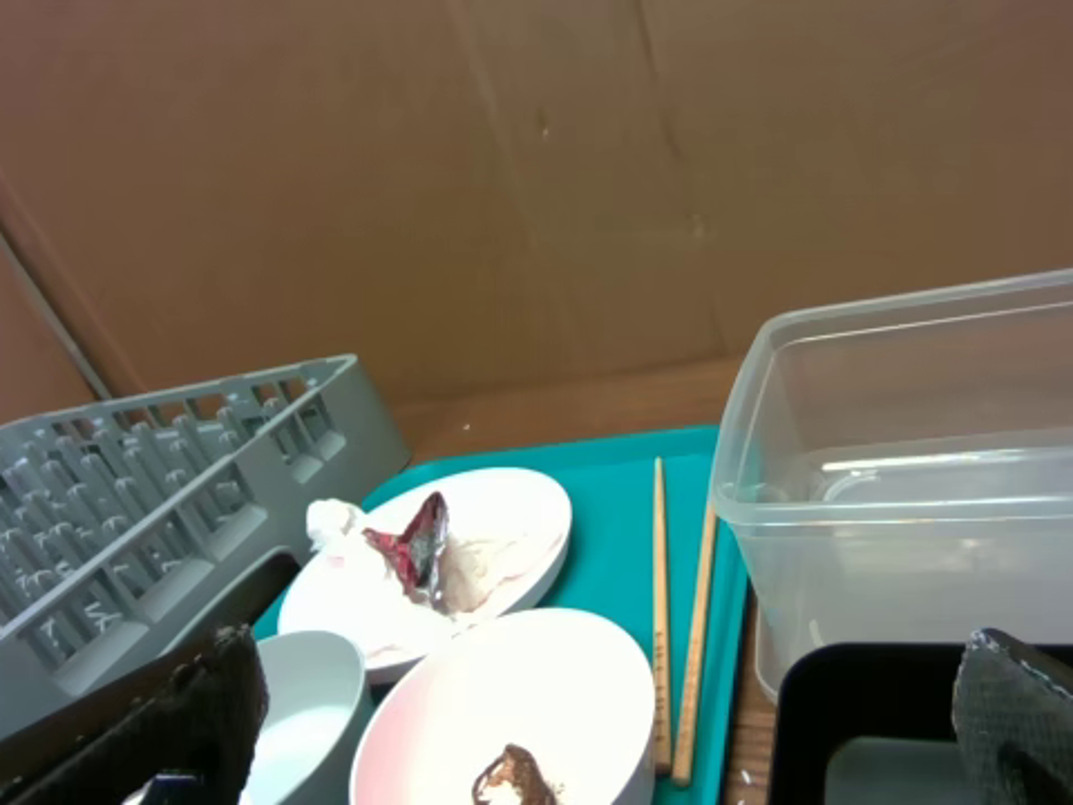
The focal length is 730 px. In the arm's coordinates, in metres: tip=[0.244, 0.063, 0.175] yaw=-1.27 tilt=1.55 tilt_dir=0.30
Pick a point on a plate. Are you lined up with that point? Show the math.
Plate: pixel (506, 499)
Going straight down, the gripper lands: below the picture
Offset right in the picture ≈ -0.123 m
Offset up in the picture ≈ 0.344 m
Picture right, in the arm's axes = (cos(yaw), sin(yaw)) = (cos(-1.27), sin(-1.27)) = (0.296, -0.955)
Picture up, in the arm's axes = (-sin(yaw), cos(yaw)) = (0.955, 0.296)
Move = offset right × picture right + offset up × picture up = -0.123 × (0.296, -0.955) + 0.344 × (0.955, 0.296) = (0.292, 0.219) m
New position = tip + move = (0.244, 0.063) + (0.292, 0.219) = (0.536, 0.282) m
Distance to move = √(0.292² + 0.219²) = 0.365 m
Lined up (within 0.02 m)? 0.365 ≥ 0.02, so no
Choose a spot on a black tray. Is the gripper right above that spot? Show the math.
Black tray: pixel (863, 689)
Going straight down, the gripper lands: below the picture
Offset right in the picture ≈ 0.052 m
Offset up in the picture ≈ 0.123 m
Picture right, in the arm's axes = (cos(yaw), sin(yaw)) = (cos(-1.27), sin(-1.27)) = (0.296, -0.955)
Picture up, in the arm's axes = (-sin(yaw), cos(yaw)) = (0.955, 0.296)
Move = offset right × picture right + offset up × picture up = 0.052 × (0.296, -0.955) + 0.123 × (0.955, 0.296) = (0.133, -0.013) m
New position = tip + move = (0.244, 0.063) + (0.133, -0.013) = (0.377, 0.050) m
Distance to move = √(0.133² + (-0.013)²) = 0.134 m
Lined up (within 0.02 m)? 0.134 ≥ 0.02, so no
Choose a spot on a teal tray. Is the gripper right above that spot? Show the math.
Teal tray: pixel (600, 468)
Going straight down, the gripper lands: below the picture
Offset right in the picture ≈ -0.060 m
Offset up in the picture ≈ 0.374 m
Picture right, in the arm's axes = (cos(yaw), sin(yaw)) = (cos(-1.27), sin(-1.27)) = (0.296, -0.955)
Picture up, in the arm's axes = (-sin(yaw), cos(yaw)) = (0.955, 0.296)
Move = offset right × picture right + offset up × picture up = -0.060 × (0.296, -0.955) + 0.374 × (0.955, 0.296) = (0.339, 0.168) m
New position = tip + move = (0.244, 0.063) + (0.339, 0.168) = (0.583, 0.231) m
Distance to move = √(0.339² + 0.168²) = 0.378 m
Lined up (within 0.02 m)? 0.378 ≥ 0.02, so no
